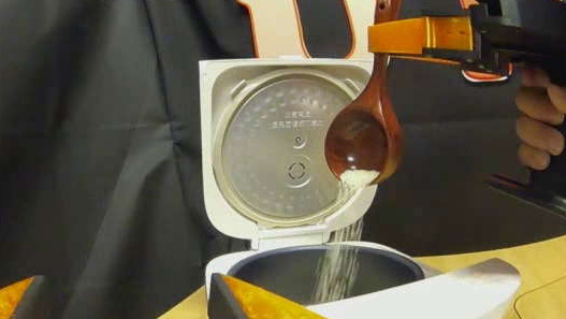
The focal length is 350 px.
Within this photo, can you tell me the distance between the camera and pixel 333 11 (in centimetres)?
65.3

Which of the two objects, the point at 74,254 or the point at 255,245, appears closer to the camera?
the point at 255,245

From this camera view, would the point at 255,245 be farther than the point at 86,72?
No

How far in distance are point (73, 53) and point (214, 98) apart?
1.506 feet

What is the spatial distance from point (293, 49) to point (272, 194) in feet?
1.332

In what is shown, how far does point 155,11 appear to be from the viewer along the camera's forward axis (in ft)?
2.680

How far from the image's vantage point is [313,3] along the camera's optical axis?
666mm

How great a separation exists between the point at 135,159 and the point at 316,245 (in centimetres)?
50.7

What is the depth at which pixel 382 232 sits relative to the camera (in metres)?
0.739

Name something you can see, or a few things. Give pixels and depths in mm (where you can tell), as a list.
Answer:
- open lid (283,147): 428 mm
- spoon (367,134)
- rice cooker (351,317)

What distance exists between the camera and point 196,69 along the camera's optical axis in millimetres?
820

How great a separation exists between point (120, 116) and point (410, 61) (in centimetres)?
65.0

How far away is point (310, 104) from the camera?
42.5 centimetres

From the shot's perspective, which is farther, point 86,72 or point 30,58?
point 86,72

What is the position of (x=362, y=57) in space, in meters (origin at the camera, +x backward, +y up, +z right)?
(-0.645, 0.212, 0.172)

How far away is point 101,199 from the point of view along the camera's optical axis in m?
0.656

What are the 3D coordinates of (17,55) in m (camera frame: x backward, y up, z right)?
(-0.468, 0.228, -0.478)

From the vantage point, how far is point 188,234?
2.619 ft
